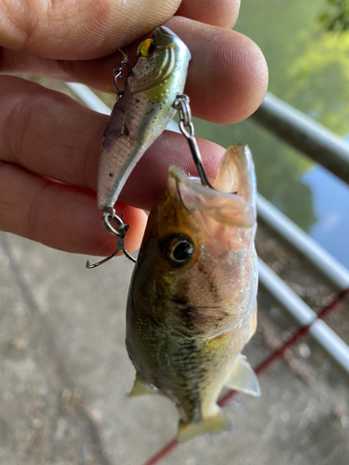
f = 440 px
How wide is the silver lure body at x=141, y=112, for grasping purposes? Roughly 1.2 cm
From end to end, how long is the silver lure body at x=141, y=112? Roughly 4.0 cm
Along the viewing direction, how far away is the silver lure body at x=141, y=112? Roughly 9.3 cm
